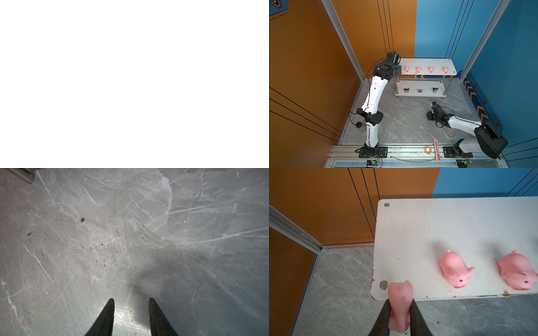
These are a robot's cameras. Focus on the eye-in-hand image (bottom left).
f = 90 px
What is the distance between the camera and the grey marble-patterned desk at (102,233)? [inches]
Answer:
5.8
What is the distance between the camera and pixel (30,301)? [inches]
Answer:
6.9
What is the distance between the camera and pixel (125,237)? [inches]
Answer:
5.3
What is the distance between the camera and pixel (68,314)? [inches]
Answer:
5.7
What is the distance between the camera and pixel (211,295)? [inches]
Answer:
3.8
